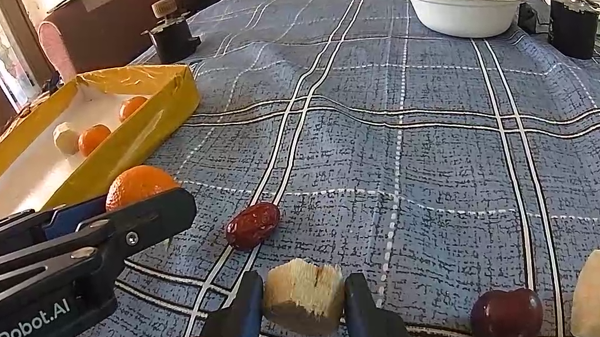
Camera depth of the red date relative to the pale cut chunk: farther.
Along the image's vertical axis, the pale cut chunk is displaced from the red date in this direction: down.
